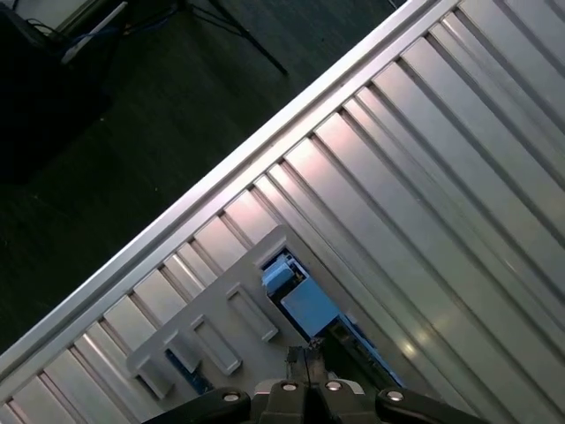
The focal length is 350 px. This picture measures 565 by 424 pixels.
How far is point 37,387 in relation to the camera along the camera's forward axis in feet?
1.109

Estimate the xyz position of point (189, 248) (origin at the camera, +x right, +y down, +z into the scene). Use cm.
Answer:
(-9.2, 3.2, 34.6)

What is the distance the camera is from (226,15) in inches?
40.42

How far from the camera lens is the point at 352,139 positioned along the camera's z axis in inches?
13.83

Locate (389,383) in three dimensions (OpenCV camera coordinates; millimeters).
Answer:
(59, 93, 191)

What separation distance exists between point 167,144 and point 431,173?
1.000m

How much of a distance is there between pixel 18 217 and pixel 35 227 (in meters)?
0.068

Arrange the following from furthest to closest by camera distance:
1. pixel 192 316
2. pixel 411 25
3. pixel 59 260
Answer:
pixel 59 260
pixel 411 25
pixel 192 316

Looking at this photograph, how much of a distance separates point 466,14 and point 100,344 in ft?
1.637

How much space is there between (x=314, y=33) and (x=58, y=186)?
3.326 feet

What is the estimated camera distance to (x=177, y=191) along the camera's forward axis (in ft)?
3.801

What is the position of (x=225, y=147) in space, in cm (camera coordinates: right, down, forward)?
(-19.0, -22.7, 116.5)

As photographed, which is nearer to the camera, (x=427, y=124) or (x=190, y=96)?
(x=427, y=124)

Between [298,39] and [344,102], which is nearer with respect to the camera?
[344,102]

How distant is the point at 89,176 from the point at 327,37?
0.937 m

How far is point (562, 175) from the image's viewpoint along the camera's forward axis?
1.141 feet

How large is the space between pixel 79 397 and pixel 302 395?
33.5 centimetres

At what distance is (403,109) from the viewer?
0.352 metres

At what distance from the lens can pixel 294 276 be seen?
7.69 inches

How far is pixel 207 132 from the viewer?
3.839ft

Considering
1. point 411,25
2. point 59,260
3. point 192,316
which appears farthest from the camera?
point 59,260

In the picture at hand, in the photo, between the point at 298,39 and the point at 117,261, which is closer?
the point at 117,261

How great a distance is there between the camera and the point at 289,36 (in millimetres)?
1194
